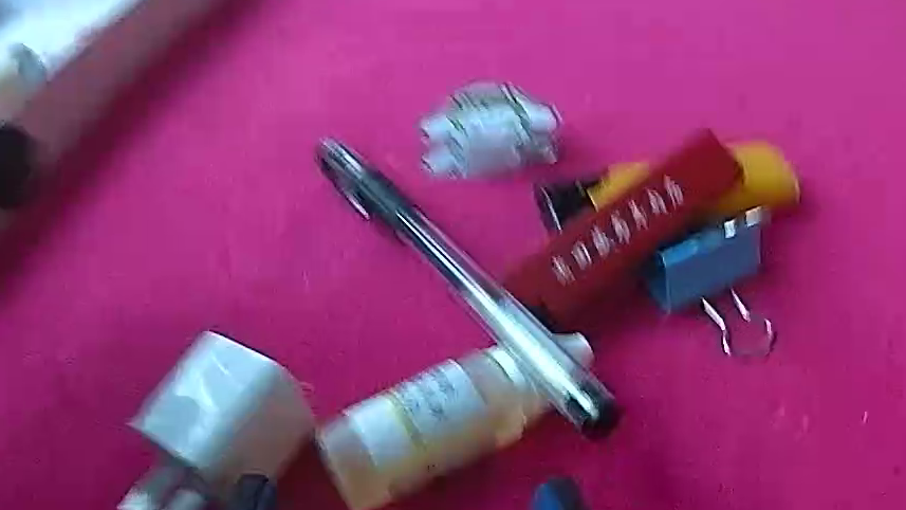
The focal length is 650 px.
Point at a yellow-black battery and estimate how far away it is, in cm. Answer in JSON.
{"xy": [757, 170], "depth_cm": 16.4}
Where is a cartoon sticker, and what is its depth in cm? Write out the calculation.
Location: (493, 128)
Edges: (421, 134), (560, 126)
Span in the image = √((560 − 421)² + (134 − 126)²) = 139 px
Real span ≈ 4.3 cm
Depth = focal length × real span ÷ span in the image = 650 × 4.3 ÷ 139 = 20.1 cm
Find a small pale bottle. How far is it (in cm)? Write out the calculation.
Location: (424, 430)
Edges: (330, 474), (527, 378)
Span in the image = √((527 − 330)² + (474 − 378)²) = 219 px
Real span ≈ 4.3 cm
Depth = focal length × real span ÷ span in the image = 650 × 4.3 ÷ 219 = 12.8 cm
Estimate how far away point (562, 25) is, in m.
0.257
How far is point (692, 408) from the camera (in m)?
0.136
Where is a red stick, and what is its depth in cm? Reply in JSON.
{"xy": [614, 234], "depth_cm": 14.9}
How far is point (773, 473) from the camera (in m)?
0.122
